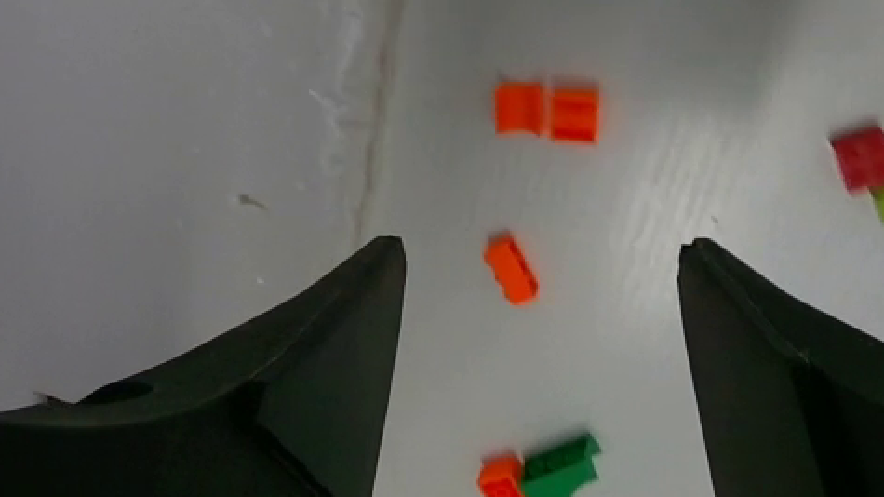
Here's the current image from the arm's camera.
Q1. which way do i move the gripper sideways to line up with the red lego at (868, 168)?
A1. Right.

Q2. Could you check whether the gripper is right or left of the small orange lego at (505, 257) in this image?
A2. Right.

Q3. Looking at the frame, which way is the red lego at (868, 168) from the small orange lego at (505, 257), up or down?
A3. Up.

